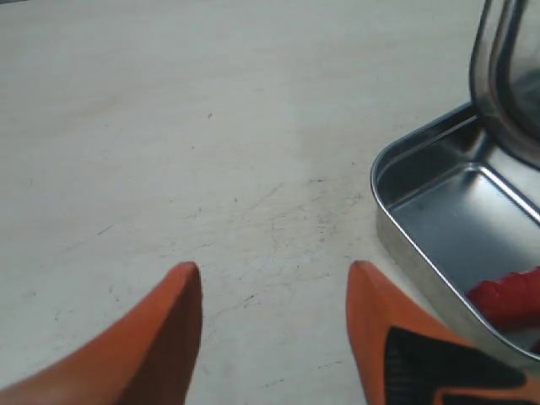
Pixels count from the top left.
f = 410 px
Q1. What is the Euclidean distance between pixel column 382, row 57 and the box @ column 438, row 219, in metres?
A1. The estimated distance from the box @ column 438, row 219 to pixel column 382, row 57 is 0.190 m.

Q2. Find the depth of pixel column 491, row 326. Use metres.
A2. Pixel column 491, row 326 is at a depth of 0.199 m.

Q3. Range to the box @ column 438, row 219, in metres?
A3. The camera sees the box @ column 438, row 219 at a depth of 0.304 m.

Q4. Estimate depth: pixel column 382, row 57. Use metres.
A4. The camera is separated from pixel column 382, row 57 by 0.416 m.

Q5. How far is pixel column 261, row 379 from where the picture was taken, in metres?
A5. The camera's distance to pixel column 261, row 379 comes out to 0.252 m.

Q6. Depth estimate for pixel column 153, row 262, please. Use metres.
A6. Along the camera's viewing axis, pixel column 153, row 262 is 0.301 m out.

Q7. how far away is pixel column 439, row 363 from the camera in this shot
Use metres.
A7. Judging by eye, pixel column 439, row 363 is 0.069 m from the camera.

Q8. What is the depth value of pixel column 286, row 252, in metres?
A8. The scene depth at pixel column 286, row 252 is 0.299 m.

